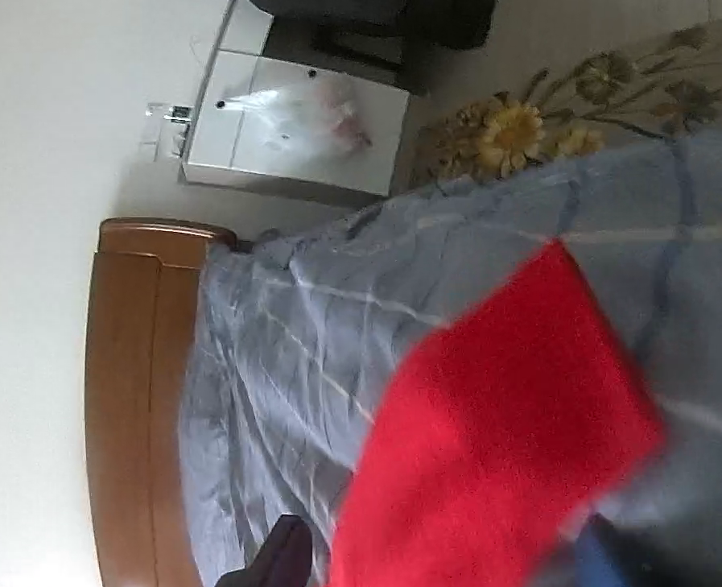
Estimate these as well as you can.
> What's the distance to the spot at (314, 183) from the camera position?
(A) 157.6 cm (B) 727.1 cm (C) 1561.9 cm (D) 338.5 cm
A
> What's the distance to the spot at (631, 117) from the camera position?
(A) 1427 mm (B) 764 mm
B
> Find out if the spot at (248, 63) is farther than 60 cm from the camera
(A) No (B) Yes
B
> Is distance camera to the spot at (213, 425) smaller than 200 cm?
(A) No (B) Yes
B
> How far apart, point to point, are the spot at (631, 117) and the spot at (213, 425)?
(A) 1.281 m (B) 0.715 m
A
